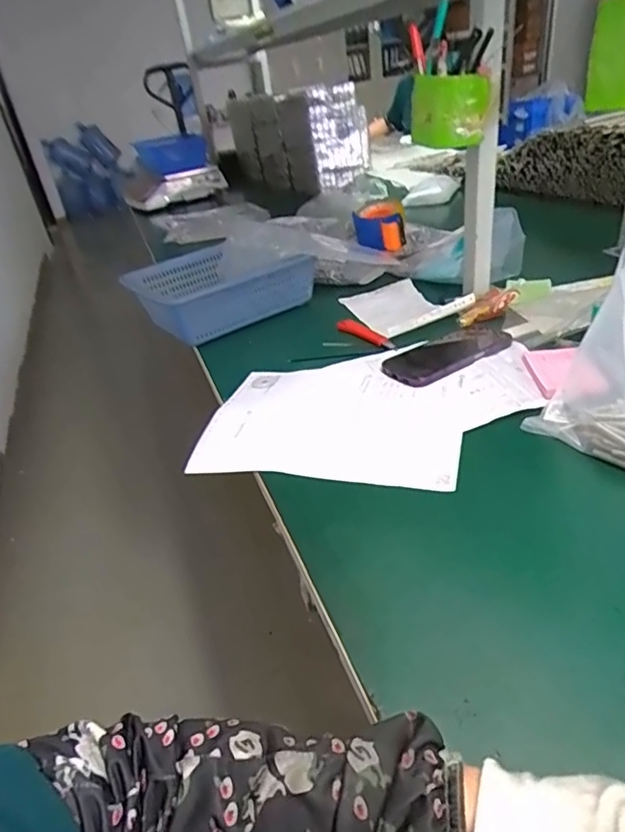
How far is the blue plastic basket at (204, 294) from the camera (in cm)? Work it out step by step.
Edge pixels: (148, 314), (313, 259)
True size across the line of sight ≈ 29.7 cm
Size in the image = √((313 − 148)² + (314 − 259)²) = 174 px
Focal length ≈ 540 px
Distance from the camera = focal length × true size ÷ size in the image = 540 × 29.7 ÷ 174 = 92.2 cm
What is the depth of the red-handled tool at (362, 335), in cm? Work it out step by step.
Edge pixels: (337, 323), (395, 346)
True size across the line of sight ≈ 9.3 cm
Size in the image = √((395 − 337)² + (346 − 323)²) = 62 px
Distance from the camera = focal length × true size ÷ size in the image = 540 × 9.3 ÷ 62 = 81.0 cm
